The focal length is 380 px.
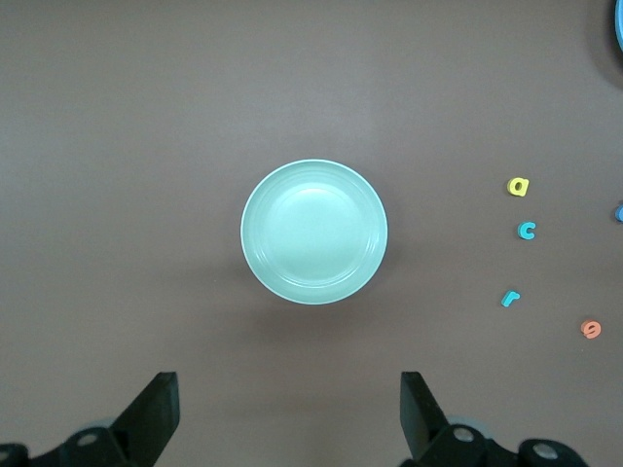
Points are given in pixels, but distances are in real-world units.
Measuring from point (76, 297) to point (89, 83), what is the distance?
29.7 cm

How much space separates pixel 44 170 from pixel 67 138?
0.183 feet

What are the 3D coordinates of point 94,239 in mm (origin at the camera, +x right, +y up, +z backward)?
(-308, -3, -526)

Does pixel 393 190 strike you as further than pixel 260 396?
No

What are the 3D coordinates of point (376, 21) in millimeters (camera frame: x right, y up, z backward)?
(81, 282, -489)

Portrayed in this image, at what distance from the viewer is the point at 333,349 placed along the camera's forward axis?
558 millimetres

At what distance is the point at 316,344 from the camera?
55.6 centimetres

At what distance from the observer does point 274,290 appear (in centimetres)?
51.8

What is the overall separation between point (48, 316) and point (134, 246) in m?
0.169

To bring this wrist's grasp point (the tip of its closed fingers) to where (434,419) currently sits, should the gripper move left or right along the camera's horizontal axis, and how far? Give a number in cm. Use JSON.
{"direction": "right", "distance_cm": 4.7}

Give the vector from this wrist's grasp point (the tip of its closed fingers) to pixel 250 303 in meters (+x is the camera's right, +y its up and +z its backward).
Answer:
(-0.082, -0.032, -0.380)

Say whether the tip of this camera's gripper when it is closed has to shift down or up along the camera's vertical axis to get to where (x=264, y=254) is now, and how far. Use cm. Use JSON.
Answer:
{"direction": "up", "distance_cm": 3.9}

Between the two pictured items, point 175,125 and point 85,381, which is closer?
point 175,125

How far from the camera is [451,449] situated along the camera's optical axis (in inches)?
3.89

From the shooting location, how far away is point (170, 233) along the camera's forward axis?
52.6 centimetres

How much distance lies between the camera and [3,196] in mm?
515

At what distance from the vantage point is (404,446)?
584 mm

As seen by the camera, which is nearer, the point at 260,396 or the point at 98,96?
the point at 98,96

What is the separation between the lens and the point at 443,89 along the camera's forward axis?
50.5cm

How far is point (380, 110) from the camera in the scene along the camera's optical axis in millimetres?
509

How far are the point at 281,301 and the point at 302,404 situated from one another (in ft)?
0.544

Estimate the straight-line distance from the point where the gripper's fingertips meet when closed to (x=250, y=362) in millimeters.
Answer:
421

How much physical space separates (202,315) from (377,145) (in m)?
0.346

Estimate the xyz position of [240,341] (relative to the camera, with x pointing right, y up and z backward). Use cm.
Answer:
(-10.8, -15.3, -55.3)

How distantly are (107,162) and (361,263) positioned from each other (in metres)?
0.374
